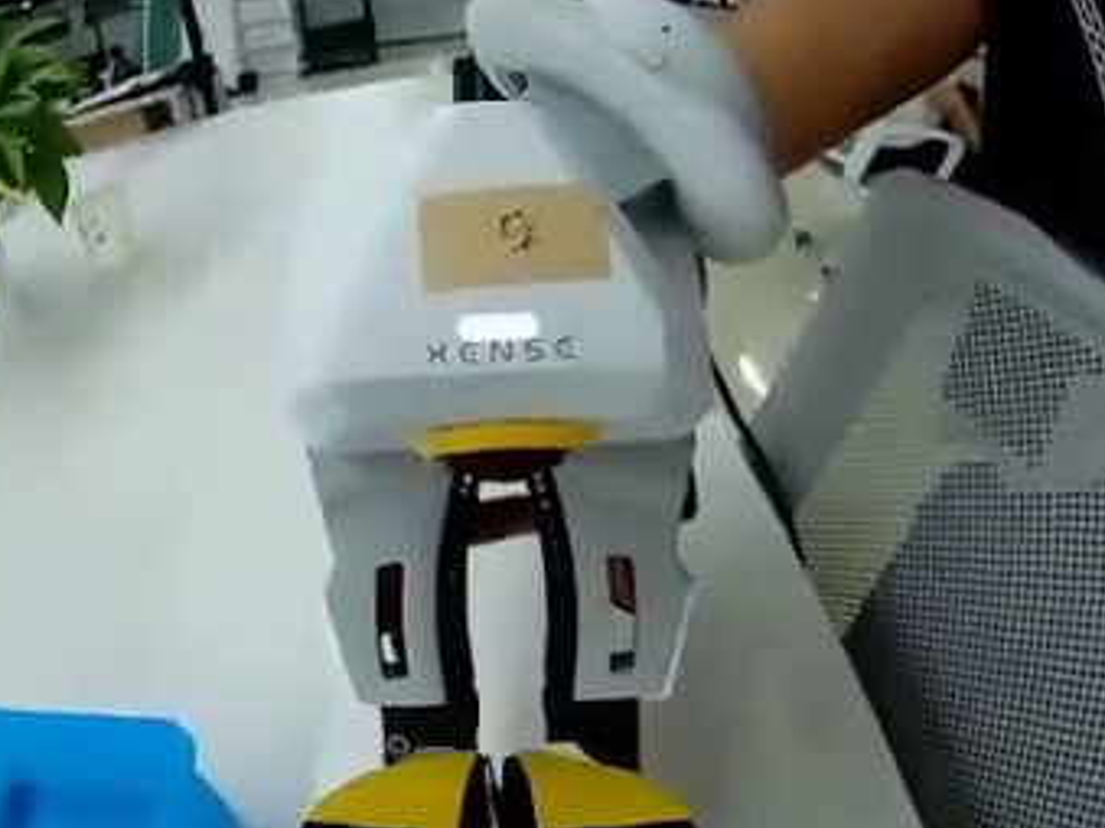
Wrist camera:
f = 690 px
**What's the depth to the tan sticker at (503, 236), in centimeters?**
9.2 cm

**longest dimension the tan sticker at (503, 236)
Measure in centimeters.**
2.6 cm

